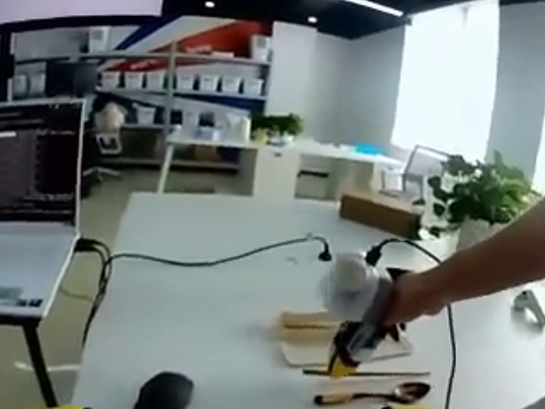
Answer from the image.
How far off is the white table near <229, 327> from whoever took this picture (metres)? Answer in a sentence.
I'd estimate 0.60 m.

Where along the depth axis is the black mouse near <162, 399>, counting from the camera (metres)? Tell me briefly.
0.38 m from the camera.

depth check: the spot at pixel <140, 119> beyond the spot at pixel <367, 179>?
yep

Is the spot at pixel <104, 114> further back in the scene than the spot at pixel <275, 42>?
nope

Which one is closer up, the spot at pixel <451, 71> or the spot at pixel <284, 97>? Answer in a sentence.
It looks like the spot at pixel <451, 71> is nearer.

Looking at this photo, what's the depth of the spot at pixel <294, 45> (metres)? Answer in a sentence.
It's 5.52 m away.

